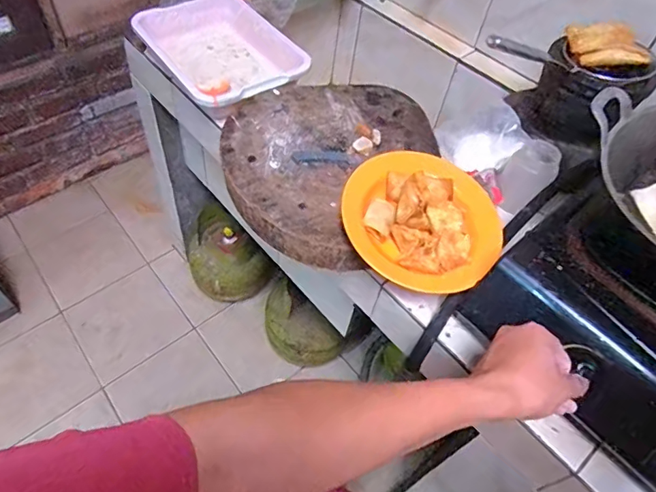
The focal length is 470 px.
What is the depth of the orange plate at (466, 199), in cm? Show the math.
Edges: (342, 222), (502, 222)
Actual size ≈ 21.7 cm
Size in the image = 502 - 342 = 160 px
Depth = focal length * actual size / size in the image = 470 * 21.7 / 160 = 63.7 cm
